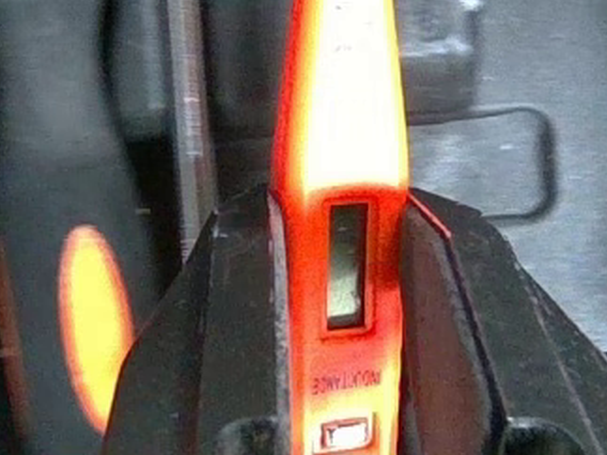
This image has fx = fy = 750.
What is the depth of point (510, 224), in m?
0.13
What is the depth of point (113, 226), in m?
0.11
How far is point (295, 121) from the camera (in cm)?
8.9
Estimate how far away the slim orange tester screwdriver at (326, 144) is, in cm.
9.2
